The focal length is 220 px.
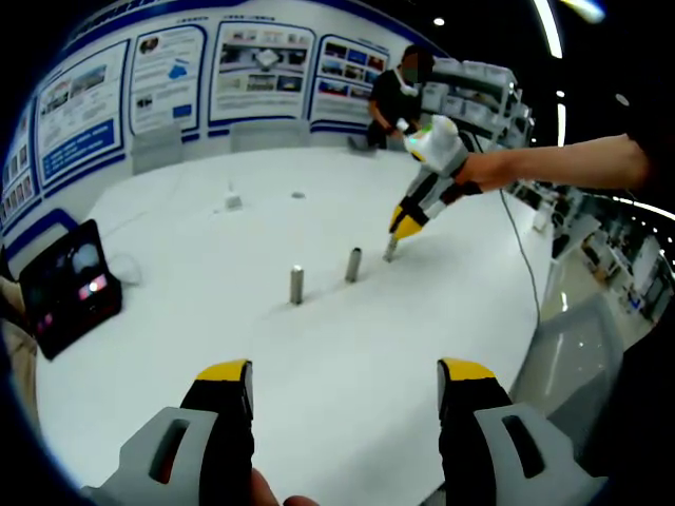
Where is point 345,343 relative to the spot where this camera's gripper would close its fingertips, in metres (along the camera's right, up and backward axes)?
(0.002, -0.041, -0.135)

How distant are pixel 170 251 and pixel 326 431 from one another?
37.4 cm

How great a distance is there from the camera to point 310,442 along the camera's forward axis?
15.4 centimetres

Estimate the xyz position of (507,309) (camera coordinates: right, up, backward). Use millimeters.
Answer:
(315, -97, -329)

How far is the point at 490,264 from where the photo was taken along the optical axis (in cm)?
44.2

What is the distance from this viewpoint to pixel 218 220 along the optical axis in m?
0.411

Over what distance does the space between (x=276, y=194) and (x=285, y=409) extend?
48.8 cm

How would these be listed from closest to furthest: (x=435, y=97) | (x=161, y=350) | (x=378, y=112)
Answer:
(x=161, y=350) → (x=378, y=112) → (x=435, y=97)

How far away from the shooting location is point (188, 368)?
18.2 centimetres

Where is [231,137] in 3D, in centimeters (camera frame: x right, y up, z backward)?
(-50.5, 55.7, -83.5)

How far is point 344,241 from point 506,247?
0.504 metres

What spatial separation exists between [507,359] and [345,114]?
103.49 inches

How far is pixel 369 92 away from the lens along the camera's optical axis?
6.896ft

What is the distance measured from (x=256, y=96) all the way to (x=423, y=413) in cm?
229.1

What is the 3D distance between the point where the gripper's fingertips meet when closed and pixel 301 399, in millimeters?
118

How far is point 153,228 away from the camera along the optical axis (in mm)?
359

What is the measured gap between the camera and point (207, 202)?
0.466 meters

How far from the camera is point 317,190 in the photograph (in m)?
0.593

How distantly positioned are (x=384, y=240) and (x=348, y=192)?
0.242 meters

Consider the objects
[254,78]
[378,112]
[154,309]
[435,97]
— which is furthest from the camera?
[435,97]

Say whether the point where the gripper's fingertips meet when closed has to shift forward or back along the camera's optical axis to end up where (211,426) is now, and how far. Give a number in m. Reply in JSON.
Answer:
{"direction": "back", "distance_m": 0.068}

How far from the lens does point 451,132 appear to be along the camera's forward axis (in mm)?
227

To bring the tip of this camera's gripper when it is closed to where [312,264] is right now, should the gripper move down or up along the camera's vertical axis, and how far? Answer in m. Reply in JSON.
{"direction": "up", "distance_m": 0.049}

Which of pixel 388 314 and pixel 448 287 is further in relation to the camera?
pixel 448 287

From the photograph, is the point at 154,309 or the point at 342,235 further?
the point at 342,235

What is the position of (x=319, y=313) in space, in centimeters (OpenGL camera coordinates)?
(-2.8, -7.1, -27.9)
